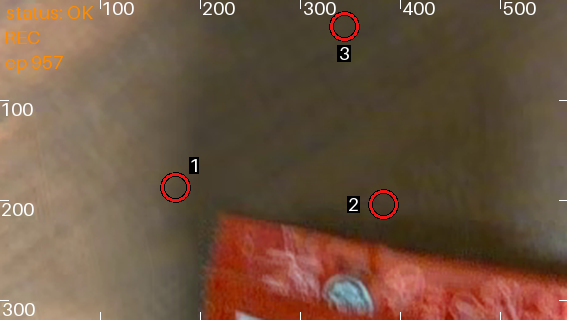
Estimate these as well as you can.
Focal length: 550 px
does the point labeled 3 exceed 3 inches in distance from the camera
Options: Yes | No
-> Yes
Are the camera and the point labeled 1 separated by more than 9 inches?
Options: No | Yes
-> No
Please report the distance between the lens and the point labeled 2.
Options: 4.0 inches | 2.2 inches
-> 4.0 inches
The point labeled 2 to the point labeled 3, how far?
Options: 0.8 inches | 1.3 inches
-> 1.3 inches
